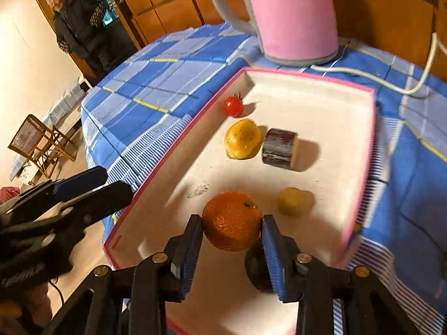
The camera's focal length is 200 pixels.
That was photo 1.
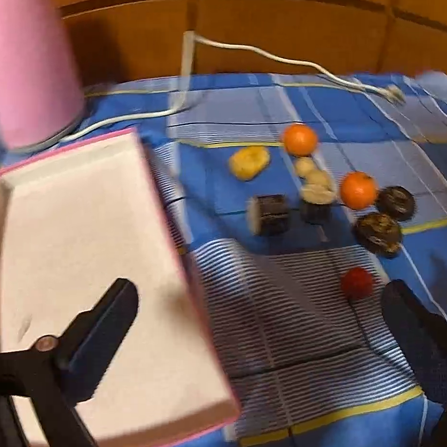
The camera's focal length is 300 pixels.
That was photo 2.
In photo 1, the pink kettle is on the right.
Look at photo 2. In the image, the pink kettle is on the left.
